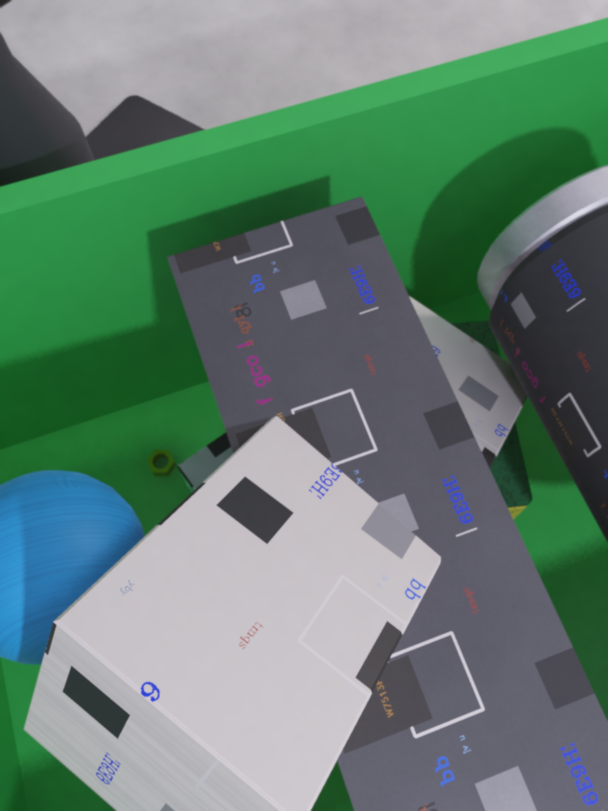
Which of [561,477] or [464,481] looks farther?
[561,477]

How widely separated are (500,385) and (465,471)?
79mm

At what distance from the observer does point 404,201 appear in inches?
12.47

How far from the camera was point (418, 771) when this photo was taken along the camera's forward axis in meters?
0.186

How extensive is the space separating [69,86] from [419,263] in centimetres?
30.5

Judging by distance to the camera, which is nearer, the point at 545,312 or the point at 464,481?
the point at 464,481

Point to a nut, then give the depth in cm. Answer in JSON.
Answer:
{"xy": [156, 458], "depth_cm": 37.9}

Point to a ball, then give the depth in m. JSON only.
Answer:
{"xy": [55, 551], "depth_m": 0.197}

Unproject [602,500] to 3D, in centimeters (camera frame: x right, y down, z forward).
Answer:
(10.0, 3.2, 23.4)

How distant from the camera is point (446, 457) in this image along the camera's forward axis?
0.215 m

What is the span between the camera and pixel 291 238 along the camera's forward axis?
0.797ft

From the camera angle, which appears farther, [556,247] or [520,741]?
[556,247]

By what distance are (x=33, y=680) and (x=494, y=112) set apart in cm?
32.9

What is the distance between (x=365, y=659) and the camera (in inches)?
6.78

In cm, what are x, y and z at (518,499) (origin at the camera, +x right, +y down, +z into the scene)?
(10.1, 4.4, 32.9)

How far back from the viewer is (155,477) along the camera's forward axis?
1.238 feet

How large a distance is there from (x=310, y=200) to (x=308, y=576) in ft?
0.560

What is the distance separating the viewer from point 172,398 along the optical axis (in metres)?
0.397

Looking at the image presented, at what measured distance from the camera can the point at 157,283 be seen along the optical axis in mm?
306
